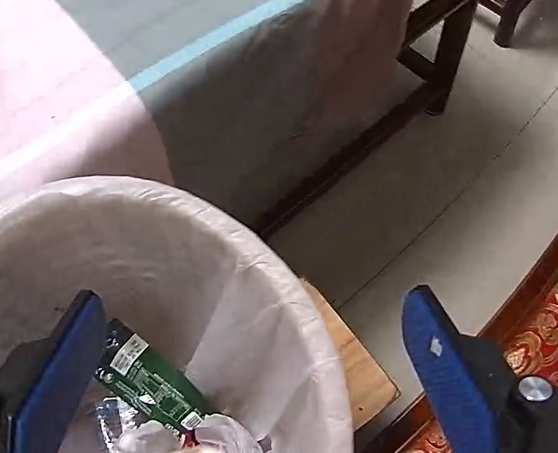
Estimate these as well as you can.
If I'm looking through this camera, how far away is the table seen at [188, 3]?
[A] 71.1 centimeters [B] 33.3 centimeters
B
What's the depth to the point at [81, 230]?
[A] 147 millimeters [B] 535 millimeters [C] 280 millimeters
C
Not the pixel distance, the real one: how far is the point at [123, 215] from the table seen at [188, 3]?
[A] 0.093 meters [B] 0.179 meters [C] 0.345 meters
B
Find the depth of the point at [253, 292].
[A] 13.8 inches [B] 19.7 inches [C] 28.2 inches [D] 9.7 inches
D
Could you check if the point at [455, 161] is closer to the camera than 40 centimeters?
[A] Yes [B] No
B
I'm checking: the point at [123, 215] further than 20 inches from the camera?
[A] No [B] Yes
A
